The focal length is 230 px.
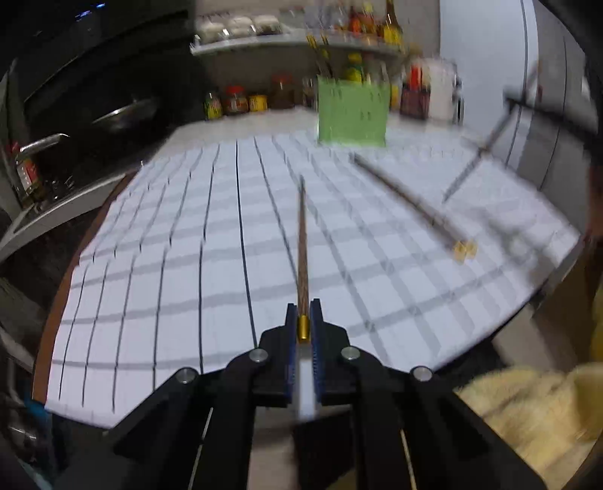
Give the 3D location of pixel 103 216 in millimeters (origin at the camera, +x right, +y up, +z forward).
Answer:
(-321, 61, 272)

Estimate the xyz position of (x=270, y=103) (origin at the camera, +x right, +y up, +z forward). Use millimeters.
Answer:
(-113, 557, 722)

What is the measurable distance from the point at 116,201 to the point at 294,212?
317 millimetres

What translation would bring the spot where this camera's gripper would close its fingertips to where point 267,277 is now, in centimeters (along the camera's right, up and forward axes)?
(-2.7, 1.6, 5.4)

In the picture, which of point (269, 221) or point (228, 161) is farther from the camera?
point (228, 161)

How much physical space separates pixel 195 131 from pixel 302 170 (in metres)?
0.519

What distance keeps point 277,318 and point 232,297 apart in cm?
3.9

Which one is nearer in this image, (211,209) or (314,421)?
(314,421)

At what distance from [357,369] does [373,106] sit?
17.47 inches

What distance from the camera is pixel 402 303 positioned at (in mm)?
165

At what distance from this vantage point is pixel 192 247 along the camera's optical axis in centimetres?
21.1

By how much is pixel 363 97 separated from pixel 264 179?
254mm

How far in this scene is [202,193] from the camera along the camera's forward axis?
28.8 centimetres

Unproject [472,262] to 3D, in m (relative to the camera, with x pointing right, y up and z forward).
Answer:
(0.176, -0.008, 0.191)

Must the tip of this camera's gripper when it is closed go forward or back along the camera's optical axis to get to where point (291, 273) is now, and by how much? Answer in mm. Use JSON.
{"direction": "forward", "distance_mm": 58}

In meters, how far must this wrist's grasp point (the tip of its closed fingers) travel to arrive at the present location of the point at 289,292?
0.046

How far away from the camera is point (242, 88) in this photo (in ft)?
2.159

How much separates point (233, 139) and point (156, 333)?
0.472 m

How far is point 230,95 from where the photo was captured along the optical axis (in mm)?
654

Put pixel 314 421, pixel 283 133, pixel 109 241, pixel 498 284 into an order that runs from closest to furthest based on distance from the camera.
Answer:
pixel 314 421
pixel 498 284
pixel 109 241
pixel 283 133

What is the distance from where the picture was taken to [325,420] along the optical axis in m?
0.109

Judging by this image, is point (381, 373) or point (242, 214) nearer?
point (381, 373)

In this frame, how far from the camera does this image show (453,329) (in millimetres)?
145

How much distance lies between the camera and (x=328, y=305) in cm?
16.7

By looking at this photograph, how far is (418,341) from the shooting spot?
141mm

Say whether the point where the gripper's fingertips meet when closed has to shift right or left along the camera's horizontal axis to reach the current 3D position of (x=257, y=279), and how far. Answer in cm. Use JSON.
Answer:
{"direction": "left", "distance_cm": 3.5}

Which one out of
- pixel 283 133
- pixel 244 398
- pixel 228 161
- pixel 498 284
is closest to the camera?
pixel 244 398
